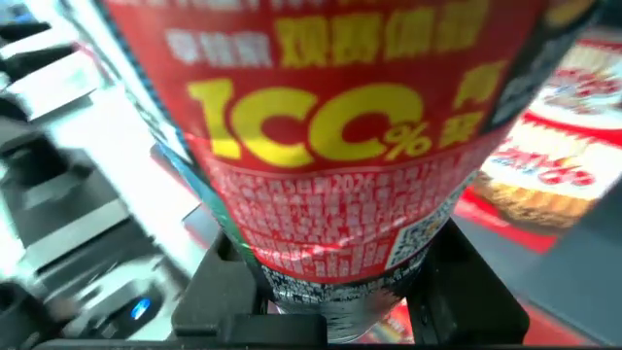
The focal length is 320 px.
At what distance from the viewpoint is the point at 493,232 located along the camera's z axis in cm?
30.6

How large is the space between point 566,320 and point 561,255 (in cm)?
6.0

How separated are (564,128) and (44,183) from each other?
2.241 ft

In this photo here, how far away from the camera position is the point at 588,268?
277mm

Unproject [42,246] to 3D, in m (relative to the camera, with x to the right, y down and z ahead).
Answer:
(-0.369, 0.095, 0.448)

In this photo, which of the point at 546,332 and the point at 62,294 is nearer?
the point at 546,332

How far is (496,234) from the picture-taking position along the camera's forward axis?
30.5 cm

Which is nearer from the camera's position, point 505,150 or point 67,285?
point 505,150

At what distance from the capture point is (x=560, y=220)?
0.829ft

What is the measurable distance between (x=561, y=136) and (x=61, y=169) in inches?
26.36

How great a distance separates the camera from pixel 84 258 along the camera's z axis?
44.8cm

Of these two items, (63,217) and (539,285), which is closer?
(539,285)

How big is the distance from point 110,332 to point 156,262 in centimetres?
9.5

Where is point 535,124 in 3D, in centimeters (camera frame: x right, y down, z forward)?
(16.2, -3.8, 22.1)

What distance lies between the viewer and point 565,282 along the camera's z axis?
27.1cm

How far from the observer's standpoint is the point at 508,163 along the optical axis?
0.820ft

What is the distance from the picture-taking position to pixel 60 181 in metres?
0.533
